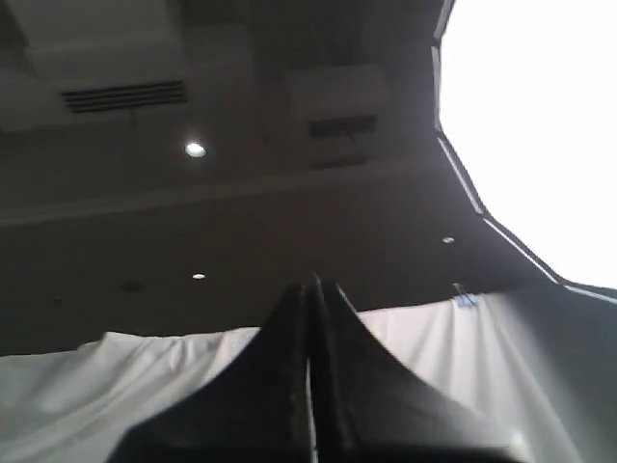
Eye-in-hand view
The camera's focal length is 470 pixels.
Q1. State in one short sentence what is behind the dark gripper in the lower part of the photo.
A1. A white cloth hangs behind the dark gripper.

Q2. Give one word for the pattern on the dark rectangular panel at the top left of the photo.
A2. striped

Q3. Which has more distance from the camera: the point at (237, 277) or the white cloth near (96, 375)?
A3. point at (237, 277)

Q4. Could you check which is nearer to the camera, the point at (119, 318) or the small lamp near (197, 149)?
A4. small lamp near (197, 149)

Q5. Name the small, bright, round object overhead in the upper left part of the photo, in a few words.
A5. a ceiling light

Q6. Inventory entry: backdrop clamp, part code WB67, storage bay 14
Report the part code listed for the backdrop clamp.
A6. WB67

